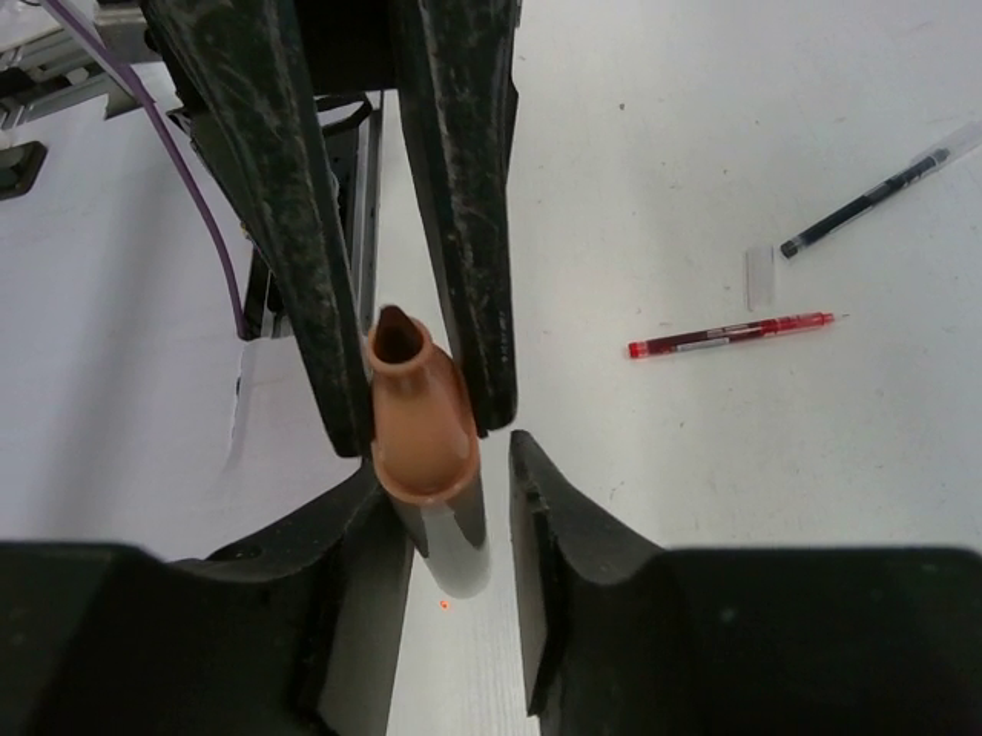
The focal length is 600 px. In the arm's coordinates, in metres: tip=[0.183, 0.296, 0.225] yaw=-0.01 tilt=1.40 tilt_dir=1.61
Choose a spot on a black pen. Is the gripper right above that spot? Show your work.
Black pen: pixel (932, 161)
Spot straight below the gripper: (466, 443)
Offset right in the image ~ 0.231 m
Offset up in the image ~ 0.232 m
Image right, in the arm's axes = (cos(yaw), sin(yaw)) = (cos(-0.01), sin(-0.01)) = (1.000, -0.010)
Image up, in the arm's axes = (-sin(yaw), cos(yaw)) = (0.010, 1.000)
Move = offset right * image right + offset up * image up = 0.231 * (1.000, -0.010) + 0.232 * (0.010, 1.000) = (0.233, 0.230) m
New position = tip + move = (0.183, 0.296) + (0.233, 0.230) = (0.416, 0.526) m
Distance to move = sqrt(0.233**2 + 0.230**2) = 0.327 m
Lined up (within 0.02 m)? 0.327 >= 0.02, so no
